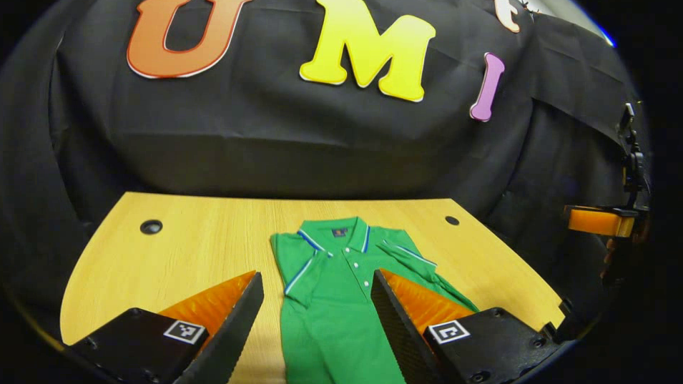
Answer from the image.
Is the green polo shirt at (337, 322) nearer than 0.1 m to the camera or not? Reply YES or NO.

NO

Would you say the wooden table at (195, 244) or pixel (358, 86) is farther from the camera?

pixel (358, 86)

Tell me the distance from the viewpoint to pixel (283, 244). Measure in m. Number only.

0.425

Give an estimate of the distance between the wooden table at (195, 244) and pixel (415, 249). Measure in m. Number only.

0.464

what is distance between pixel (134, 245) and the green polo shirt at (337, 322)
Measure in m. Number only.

0.408

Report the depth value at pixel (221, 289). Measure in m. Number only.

0.104

